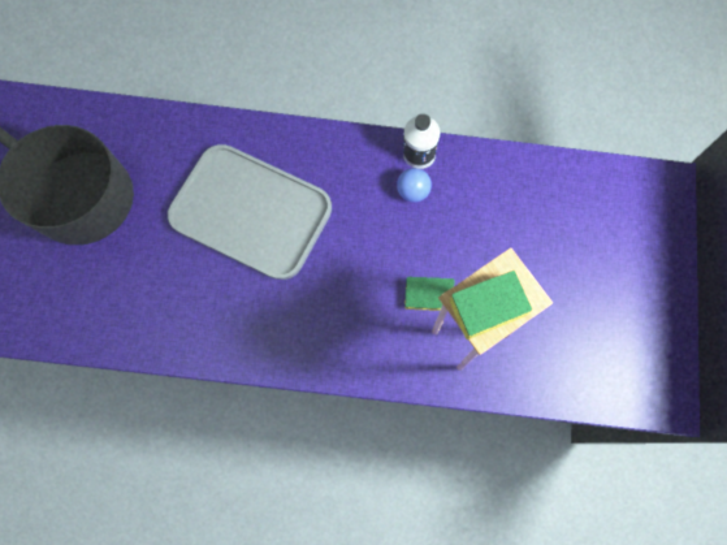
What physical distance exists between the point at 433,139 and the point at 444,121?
1147 millimetres

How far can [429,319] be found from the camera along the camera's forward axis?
126.2 cm

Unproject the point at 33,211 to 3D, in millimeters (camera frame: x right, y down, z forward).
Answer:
(-633, -120, 1337)

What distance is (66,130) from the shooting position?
127.4 cm

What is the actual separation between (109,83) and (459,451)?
1.743 m

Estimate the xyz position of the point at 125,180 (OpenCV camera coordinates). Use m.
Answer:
(-0.450, -0.177, 1.302)

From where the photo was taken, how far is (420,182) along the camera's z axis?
1263mm

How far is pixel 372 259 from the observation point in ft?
4.247

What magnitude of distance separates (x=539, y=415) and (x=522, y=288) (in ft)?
1.282

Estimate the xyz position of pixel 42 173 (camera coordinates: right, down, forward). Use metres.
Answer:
(-0.625, -0.195, 1.352)

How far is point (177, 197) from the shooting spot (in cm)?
132.2

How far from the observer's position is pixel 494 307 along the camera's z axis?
2.998 feet

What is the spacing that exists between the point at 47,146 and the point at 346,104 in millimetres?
1240

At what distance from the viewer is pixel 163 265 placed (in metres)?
1.305

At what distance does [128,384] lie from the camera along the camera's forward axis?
2.148 m

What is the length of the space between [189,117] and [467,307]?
774mm

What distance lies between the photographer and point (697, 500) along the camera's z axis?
1.997 metres
